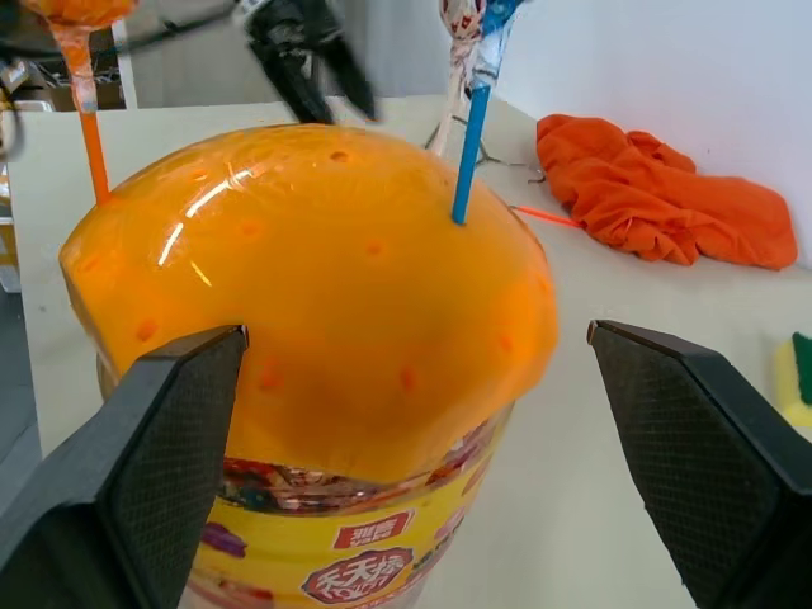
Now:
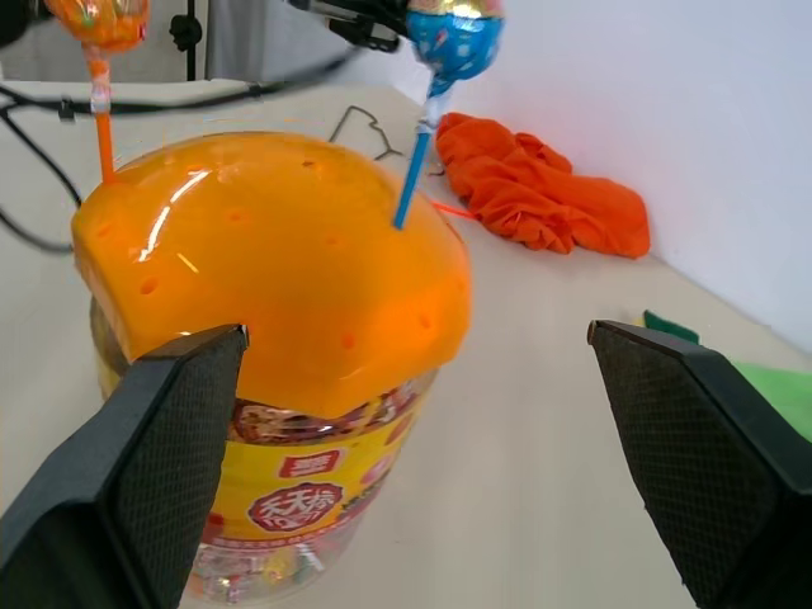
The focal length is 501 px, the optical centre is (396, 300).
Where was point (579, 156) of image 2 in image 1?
[704, 155]
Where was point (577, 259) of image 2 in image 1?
[704, 271]
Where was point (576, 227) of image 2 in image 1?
[700, 234]
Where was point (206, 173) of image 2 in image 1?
moved
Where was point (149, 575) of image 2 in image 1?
on the gripper
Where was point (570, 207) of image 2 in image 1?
[692, 211]
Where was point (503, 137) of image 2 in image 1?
[612, 136]
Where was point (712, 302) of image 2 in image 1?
out of view
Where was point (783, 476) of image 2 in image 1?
on the gripper
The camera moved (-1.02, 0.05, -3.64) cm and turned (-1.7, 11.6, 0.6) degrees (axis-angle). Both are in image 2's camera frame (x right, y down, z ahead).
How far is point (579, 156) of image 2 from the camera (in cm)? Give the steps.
Same point in image 1: (704, 155)
Lens distortion: small
Without the rotation = (704, 155) rotated by (1.7, -11.6, -0.6) degrees = (579, 151)
Disparity in y = 151 − 156 = -5 px, too small to triangulate
Depth by eye ≈ 76.7 cm
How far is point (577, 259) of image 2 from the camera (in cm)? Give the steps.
Same point in image 1: (704, 271)
Lens distortion: small
Without the rotation = (704, 271) rotated by (1.7, -11.6, -0.6) degrees = (578, 257)
Disparity in y = 257 − 259 = -2 px, too small to triangulate
Depth by eye ≈ 64.3 cm
